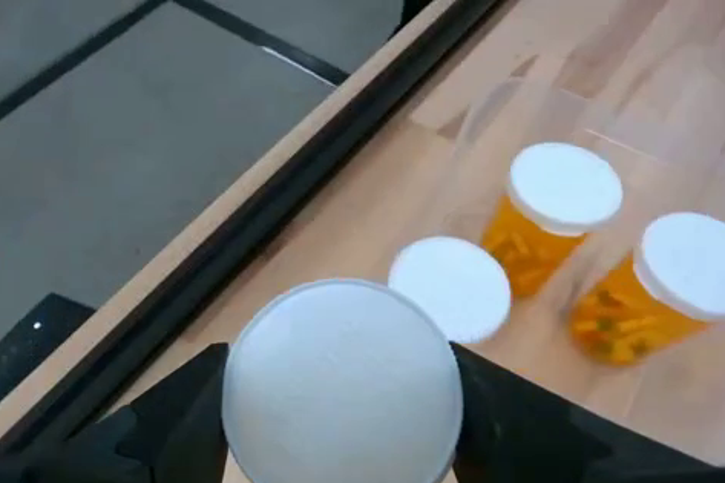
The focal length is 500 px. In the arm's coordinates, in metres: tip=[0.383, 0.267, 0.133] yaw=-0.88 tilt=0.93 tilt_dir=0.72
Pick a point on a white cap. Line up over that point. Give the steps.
White cap: pixel (339, 400)
Going straight down, the gripper lands at: (339, 367)
Gap right in the image ≈ -0.001 m
Gap up in the image ≈ -0.014 m
Image right, in the arm's axes = (cos(yaw), sin(yaw)) = (cos(-0.88), sin(-0.88)) = (0.637, -0.771)
Image up, in the arm's axes = (-sin(yaw), cos(yaw)) = (0.771, 0.637)
Move = gap right · image right + gap up · image up = -0.001 · (0.637, -0.771) + (-0.014) · (0.771, 0.637) = (-0.011, -0.008) m
New position = tip + move = (0.383, 0.267) + (-0.011, -0.008) = (0.372, 0.259) m
Length of the move = √((-0.011)² + (-0.008)²) = 0.014 m
Lined up before the move (within 0.02 m)? 0.014 < 0.02, so yes
